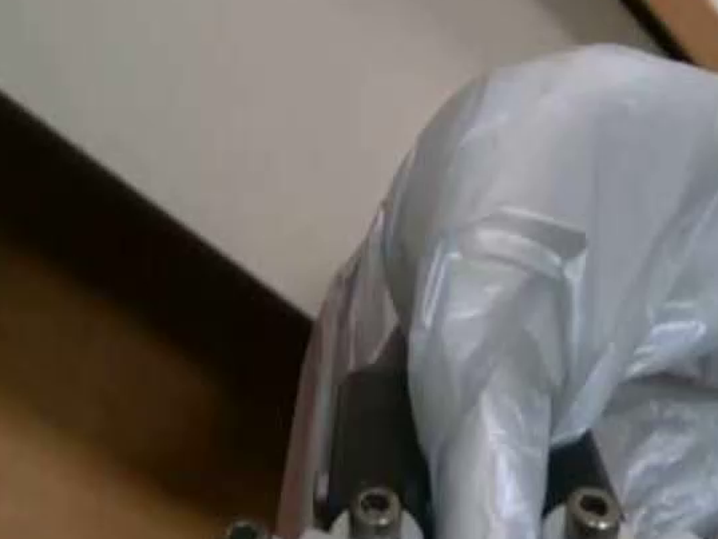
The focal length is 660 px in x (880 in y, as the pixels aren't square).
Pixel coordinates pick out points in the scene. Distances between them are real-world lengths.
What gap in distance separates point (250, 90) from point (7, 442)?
0.29 metres

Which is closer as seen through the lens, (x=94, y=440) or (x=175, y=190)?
(x=175, y=190)

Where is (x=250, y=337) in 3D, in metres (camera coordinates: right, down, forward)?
(-0.103, 0.050, 0.628)

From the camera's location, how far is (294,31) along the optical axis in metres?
0.24

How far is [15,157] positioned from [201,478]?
0.882ft

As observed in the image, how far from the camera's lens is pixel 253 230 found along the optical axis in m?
0.27

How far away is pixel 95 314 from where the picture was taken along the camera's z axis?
52.8cm

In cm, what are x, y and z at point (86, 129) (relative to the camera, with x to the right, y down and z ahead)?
(-10.3, -3.9, 25.7)

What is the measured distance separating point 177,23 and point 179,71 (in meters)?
0.01

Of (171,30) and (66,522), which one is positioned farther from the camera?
(66,522)

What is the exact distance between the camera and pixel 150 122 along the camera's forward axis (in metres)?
0.26

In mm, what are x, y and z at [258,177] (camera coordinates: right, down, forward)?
(-39, -27, 263)

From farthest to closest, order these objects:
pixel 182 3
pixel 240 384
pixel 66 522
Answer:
pixel 240 384 → pixel 66 522 → pixel 182 3

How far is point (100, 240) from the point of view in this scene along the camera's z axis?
1.903ft

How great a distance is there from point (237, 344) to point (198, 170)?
1.180ft

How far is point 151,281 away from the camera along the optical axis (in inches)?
23.28

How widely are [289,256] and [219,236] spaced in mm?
29

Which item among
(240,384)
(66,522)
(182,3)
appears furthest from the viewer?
(240,384)

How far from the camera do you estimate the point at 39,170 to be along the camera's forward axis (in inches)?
22.99

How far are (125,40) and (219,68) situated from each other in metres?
0.03

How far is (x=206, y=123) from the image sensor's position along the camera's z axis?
0.26 metres

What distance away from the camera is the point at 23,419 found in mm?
438
